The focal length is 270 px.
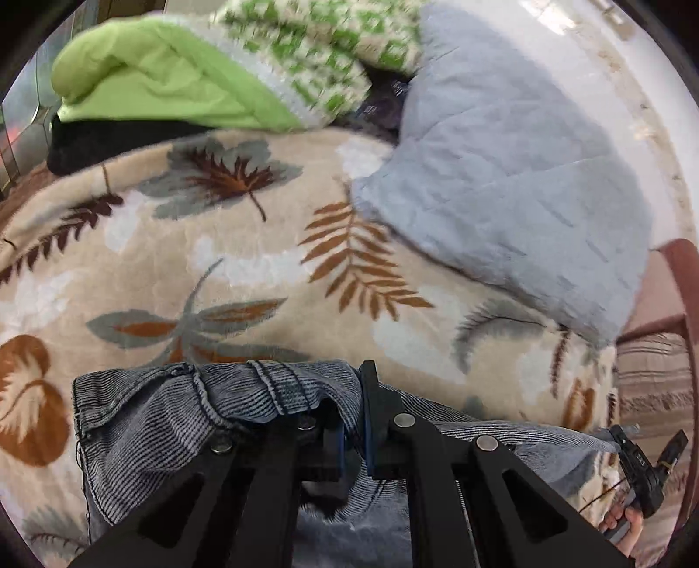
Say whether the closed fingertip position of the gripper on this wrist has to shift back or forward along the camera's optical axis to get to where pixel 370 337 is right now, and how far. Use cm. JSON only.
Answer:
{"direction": "forward", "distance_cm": 7.4}

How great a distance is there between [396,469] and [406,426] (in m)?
0.014

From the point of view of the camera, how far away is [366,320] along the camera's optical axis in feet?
0.686

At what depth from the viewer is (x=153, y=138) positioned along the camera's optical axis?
170mm

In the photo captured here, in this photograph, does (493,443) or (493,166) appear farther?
(493,166)

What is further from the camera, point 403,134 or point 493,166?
point 403,134

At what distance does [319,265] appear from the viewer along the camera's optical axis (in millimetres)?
212

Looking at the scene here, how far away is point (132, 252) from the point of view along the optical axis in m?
0.156

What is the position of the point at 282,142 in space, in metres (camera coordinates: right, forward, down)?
(-0.072, 0.249, -0.171)

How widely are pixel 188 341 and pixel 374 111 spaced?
34.2 centimetres

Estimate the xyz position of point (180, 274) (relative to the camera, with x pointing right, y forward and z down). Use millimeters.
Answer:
(-122, 167, -19)

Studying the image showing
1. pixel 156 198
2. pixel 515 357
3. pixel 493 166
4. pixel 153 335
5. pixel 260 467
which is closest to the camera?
pixel 260 467

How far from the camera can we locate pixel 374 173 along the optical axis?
0.269 meters

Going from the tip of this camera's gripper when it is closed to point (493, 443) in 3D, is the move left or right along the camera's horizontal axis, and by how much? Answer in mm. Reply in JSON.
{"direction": "right", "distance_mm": 42}

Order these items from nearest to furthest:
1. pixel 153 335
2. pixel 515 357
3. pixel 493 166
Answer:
pixel 153 335 → pixel 493 166 → pixel 515 357

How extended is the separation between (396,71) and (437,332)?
0.341 metres

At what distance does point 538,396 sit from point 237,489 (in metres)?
0.345

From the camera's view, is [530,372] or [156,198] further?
[530,372]

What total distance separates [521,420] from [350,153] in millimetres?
360

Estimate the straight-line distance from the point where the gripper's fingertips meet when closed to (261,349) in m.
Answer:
0.068

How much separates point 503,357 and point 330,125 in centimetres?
33.8

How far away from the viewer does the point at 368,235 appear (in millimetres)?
248

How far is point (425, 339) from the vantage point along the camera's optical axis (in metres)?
0.226

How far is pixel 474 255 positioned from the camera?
246 millimetres

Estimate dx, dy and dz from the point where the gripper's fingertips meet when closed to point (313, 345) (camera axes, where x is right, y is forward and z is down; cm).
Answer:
(-2.3, 5.3, -0.4)

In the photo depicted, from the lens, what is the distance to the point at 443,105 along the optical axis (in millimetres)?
218

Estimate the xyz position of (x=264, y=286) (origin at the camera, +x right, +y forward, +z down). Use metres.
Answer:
(-0.061, 0.187, -0.010)
